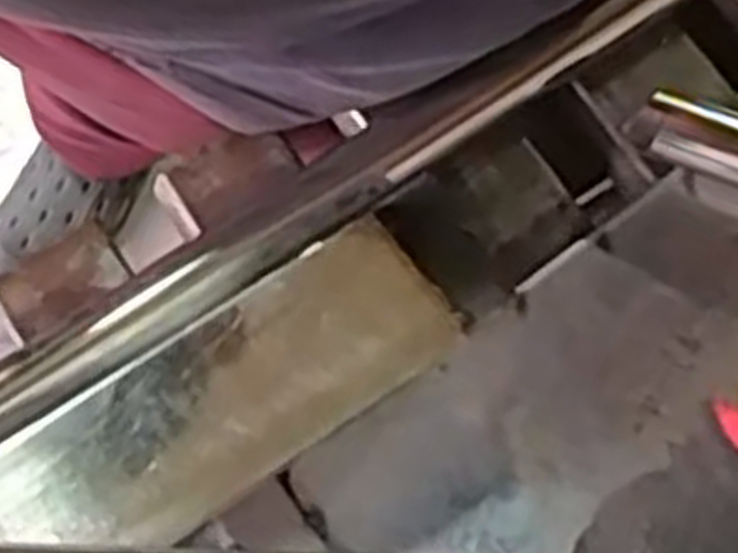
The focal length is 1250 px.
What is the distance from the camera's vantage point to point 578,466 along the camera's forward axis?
47.3 centimetres

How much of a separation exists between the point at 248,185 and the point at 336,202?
3.5 centimetres

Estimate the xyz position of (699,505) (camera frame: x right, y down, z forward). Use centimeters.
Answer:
(6.8, 4.9, 31.0)

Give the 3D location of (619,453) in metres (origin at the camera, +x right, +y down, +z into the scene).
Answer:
(0.081, 0.059, 0.479)

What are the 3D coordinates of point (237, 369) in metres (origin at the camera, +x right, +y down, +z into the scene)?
(-0.039, 0.027, 0.376)

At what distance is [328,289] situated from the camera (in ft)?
1.279

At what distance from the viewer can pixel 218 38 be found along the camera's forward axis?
390 mm

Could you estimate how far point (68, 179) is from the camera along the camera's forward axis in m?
1.263

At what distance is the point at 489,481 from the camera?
0.463m

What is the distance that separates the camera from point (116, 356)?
42.6 cm

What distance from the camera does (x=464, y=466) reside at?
46.4cm

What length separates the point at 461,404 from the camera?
0.468m

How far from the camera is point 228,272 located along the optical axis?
0.439 metres
